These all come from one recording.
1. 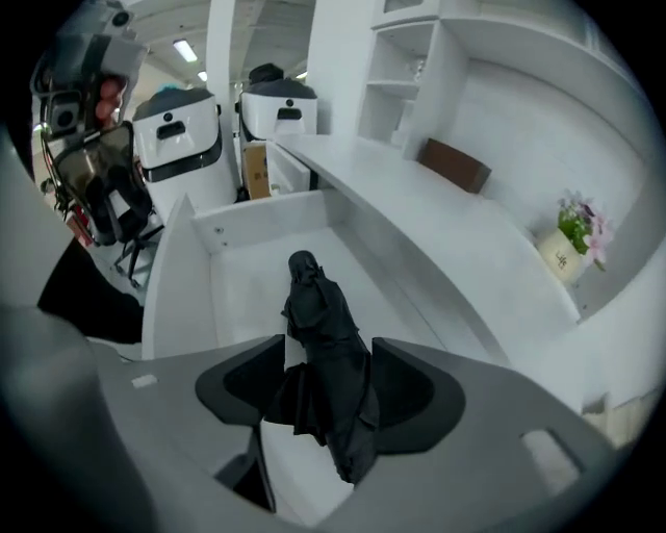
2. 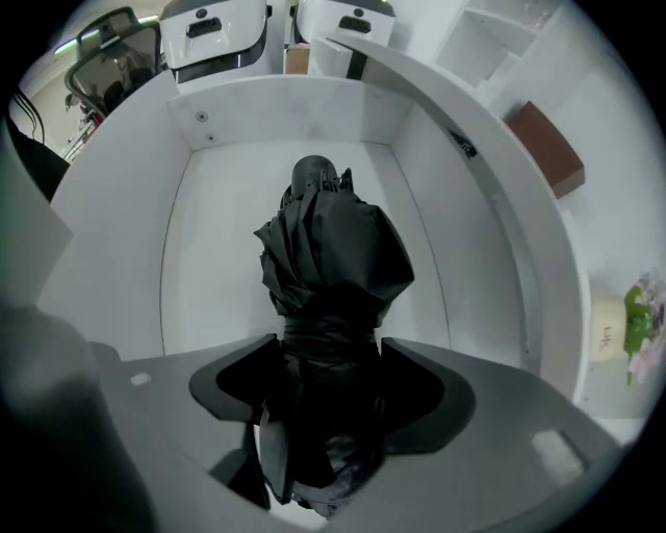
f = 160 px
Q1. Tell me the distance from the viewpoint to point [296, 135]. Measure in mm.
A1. About 171 mm.

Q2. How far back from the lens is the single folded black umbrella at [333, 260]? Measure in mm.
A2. About 77 mm.

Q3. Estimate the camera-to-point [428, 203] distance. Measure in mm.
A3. About 150 mm.

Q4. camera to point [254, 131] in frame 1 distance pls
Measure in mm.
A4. About 786 mm.

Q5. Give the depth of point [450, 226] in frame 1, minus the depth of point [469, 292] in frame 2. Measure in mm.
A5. 72 mm.

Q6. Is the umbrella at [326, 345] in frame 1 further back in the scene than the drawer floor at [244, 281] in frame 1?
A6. No.

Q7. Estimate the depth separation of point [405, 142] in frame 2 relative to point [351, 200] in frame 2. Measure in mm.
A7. About 69 mm.

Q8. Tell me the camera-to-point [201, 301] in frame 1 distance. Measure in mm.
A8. About 174 mm.

